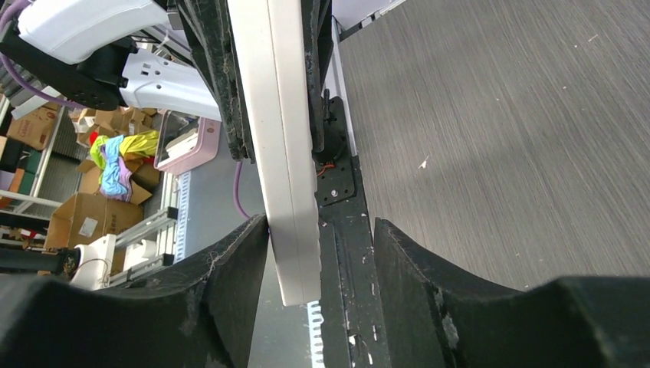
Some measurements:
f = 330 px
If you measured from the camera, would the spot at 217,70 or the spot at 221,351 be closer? the spot at 221,351
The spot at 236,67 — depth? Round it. 0.11 m
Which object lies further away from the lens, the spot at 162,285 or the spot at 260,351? the spot at 260,351
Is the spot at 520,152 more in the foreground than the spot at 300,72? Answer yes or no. no
